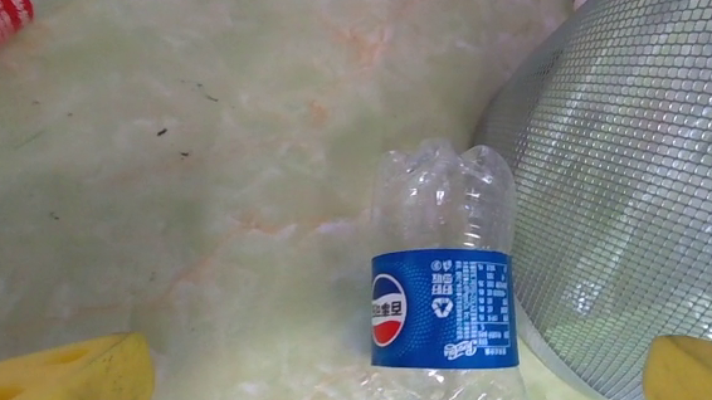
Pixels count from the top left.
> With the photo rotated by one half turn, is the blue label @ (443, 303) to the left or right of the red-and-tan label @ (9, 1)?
Left.
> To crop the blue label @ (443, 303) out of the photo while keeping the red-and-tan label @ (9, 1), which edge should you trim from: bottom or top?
Bottom.
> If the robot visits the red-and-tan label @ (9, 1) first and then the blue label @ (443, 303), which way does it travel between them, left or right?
Right.
